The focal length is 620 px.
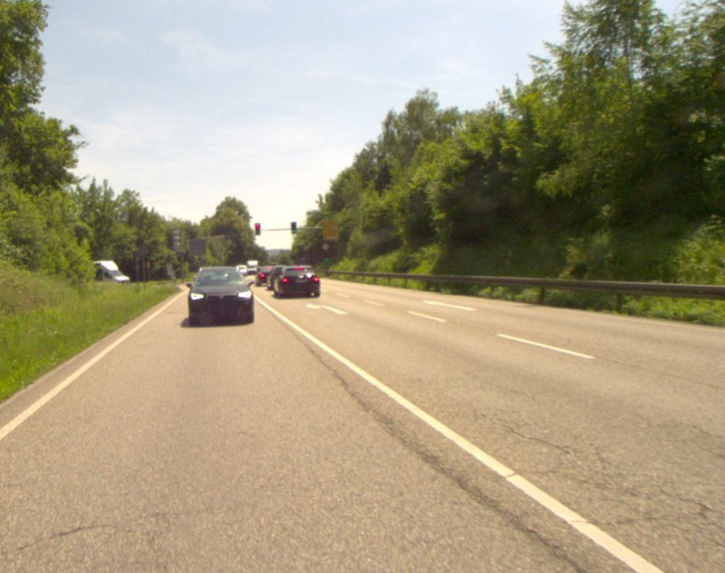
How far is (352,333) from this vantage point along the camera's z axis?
14.3 metres

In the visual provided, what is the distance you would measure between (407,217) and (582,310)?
98.6 ft

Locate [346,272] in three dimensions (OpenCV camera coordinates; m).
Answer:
(-2.09, -1.21, 57.36)

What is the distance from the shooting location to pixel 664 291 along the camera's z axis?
669 inches

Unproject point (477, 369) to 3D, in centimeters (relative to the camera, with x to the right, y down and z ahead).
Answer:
(149, 121, 986)

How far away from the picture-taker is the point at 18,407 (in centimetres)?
686

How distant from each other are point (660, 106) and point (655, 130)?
3.66ft

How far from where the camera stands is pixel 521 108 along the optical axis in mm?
32008

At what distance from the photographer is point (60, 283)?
2347 centimetres

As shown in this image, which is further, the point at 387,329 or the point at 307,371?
the point at 387,329

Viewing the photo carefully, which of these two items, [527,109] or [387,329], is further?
[527,109]

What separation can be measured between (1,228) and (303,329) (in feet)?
37.2

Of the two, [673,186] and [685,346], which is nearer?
[685,346]

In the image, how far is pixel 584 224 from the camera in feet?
91.2

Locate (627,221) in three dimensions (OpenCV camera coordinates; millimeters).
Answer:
(8961, -2353, 25571)

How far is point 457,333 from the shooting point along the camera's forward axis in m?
14.3

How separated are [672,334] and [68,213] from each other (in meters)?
25.2

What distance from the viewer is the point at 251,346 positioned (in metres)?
12.3

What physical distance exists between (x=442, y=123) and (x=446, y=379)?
73.6m

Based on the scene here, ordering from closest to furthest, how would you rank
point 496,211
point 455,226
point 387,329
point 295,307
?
point 387,329 < point 295,307 < point 496,211 < point 455,226

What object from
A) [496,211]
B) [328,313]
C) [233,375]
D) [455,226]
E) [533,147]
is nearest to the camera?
[233,375]

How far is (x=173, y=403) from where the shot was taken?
7238mm

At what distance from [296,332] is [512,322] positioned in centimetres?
544
